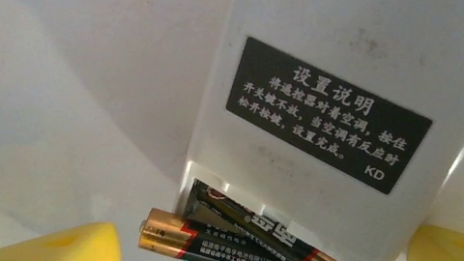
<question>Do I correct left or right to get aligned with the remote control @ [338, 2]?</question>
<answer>Right, judging by the image.</answer>
